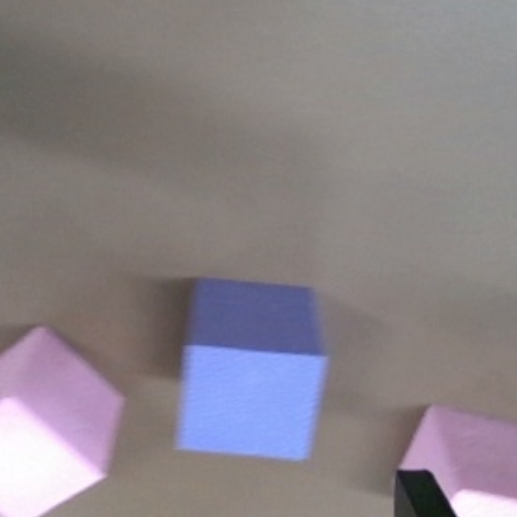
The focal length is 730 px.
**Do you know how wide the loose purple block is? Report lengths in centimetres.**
~6.4 centimeters

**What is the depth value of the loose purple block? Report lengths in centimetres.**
~32.1 centimeters

